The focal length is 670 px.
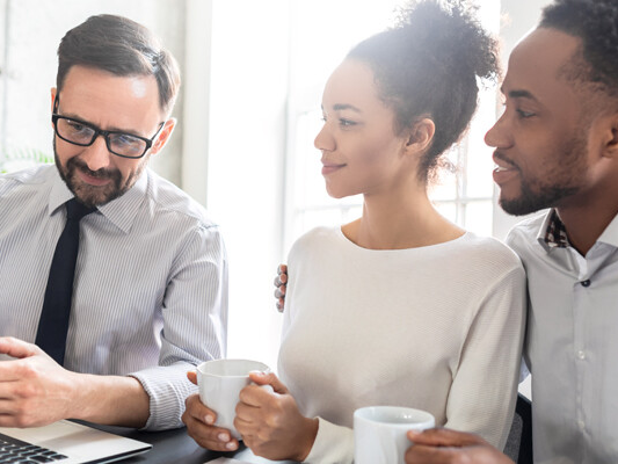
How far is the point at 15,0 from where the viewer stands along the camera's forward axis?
3.45m

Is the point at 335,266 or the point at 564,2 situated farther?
the point at 335,266

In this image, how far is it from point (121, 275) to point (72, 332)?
0.16 metres

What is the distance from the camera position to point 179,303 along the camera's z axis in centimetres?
145

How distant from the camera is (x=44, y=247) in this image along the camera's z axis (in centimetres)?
154

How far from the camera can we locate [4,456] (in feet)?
2.88

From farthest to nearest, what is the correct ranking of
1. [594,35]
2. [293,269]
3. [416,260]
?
[293,269] → [416,260] → [594,35]

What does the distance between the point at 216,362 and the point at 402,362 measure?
34cm

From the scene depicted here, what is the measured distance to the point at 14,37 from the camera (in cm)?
344

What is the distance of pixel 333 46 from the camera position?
11.2ft

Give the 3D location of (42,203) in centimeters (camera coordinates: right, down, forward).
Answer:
(-64, -7, 158)

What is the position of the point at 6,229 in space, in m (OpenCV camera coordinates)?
(-0.72, -0.01, 1.55)

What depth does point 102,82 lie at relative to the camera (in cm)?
144

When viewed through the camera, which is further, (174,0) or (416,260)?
(174,0)

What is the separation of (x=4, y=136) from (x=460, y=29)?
111 inches

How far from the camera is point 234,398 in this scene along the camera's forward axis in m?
0.94

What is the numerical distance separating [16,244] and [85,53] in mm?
470

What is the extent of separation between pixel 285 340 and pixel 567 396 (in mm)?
534

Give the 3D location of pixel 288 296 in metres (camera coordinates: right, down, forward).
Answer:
(-0.05, 0.14, 1.47)

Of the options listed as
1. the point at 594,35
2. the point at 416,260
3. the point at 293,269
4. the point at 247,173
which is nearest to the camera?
the point at 594,35

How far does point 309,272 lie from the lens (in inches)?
55.7

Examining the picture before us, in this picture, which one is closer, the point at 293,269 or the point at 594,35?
the point at 594,35

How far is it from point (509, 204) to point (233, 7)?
2.96m
